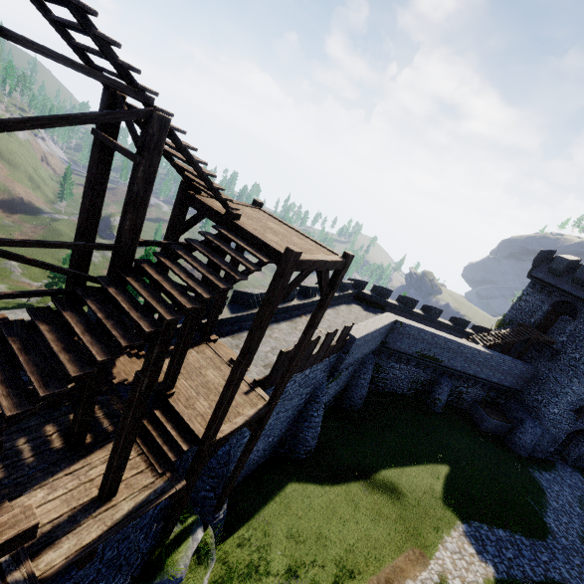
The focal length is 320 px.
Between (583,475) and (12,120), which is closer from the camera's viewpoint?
(12,120)

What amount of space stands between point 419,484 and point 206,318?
17796 mm

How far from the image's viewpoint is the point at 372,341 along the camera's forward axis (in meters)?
23.1

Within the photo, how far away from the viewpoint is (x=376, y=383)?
2888cm

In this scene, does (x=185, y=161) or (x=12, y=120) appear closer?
(x=12, y=120)

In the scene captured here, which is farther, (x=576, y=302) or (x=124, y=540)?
(x=576, y=302)

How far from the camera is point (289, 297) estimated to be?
19019mm

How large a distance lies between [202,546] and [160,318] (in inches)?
457

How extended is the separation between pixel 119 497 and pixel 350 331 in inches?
564

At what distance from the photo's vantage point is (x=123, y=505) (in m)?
7.36

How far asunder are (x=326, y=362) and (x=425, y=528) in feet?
34.7

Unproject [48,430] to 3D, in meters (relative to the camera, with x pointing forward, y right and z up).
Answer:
(8.11, -6.19, -3.50)

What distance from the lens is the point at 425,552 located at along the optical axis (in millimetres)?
16406

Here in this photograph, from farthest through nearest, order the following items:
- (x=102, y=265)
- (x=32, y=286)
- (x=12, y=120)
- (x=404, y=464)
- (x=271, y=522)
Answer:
(x=102, y=265) > (x=32, y=286) > (x=404, y=464) > (x=271, y=522) > (x=12, y=120)

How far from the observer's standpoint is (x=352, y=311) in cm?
2603

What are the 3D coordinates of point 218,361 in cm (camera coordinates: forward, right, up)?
(1225, -283, -266)

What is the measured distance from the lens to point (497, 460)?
26.2 m

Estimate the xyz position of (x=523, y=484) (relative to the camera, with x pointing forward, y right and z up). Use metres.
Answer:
(24.58, 17.80, -14.74)

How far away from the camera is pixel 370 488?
20.0 metres

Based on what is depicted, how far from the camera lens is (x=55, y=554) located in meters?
6.18

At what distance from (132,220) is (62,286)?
4584cm

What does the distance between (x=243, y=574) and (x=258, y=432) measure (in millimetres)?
6570

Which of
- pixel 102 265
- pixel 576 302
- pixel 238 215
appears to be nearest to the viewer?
pixel 238 215
